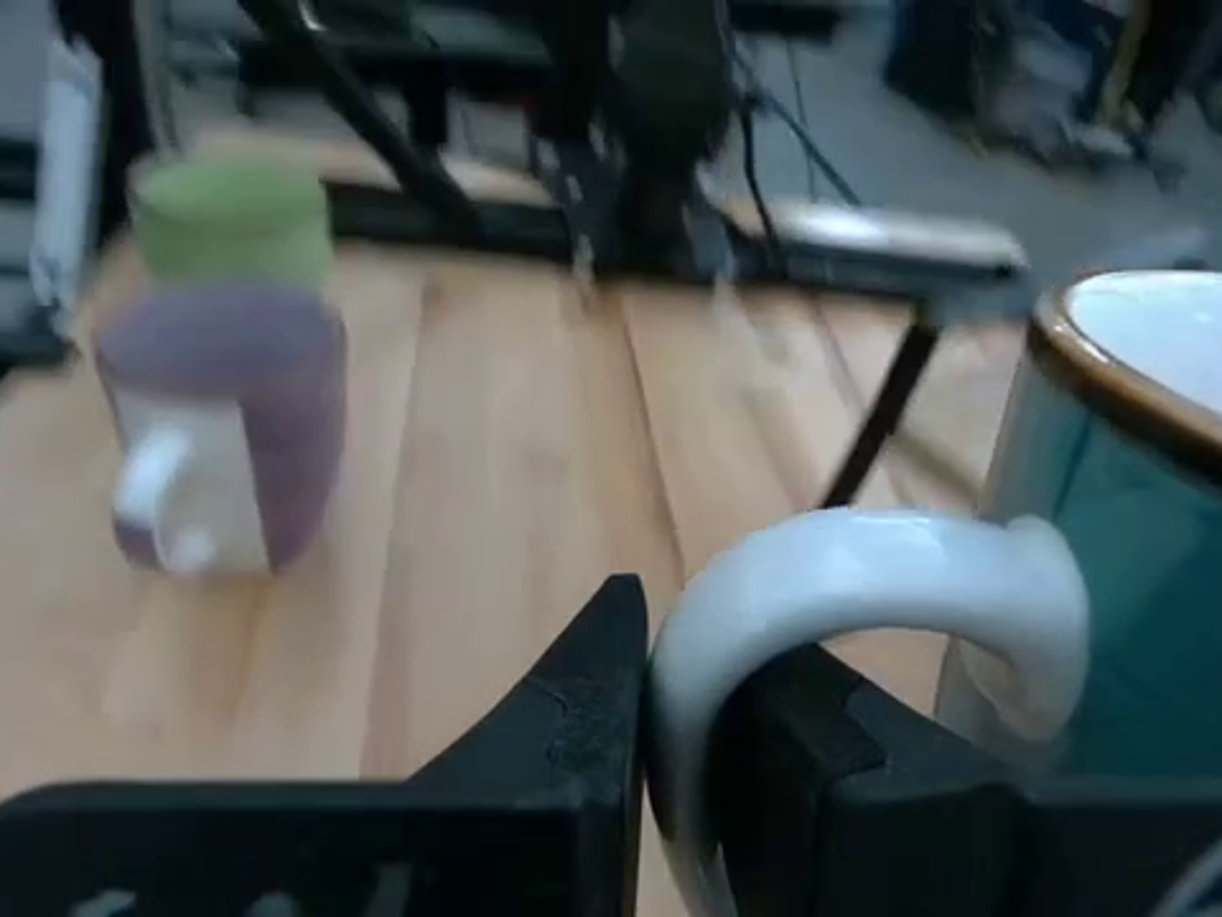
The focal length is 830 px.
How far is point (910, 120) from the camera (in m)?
4.155
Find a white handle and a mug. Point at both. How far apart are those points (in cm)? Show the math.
White handle: at (164, 449), depth ~ 27.6 cm
Mug: at (222, 357), depth ~ 29.9 cm
Gap in the image plane ~ 3.5 cm
Depth gap = 29.9 - 27.6 = 2.3 cm
Total distance = sqrt(gap in the image plane**2 + depth gap**2) = sqrt(3.5**2 + 2.3**2) = 4.2 cm
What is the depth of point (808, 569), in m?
0.078
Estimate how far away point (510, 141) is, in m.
0.872
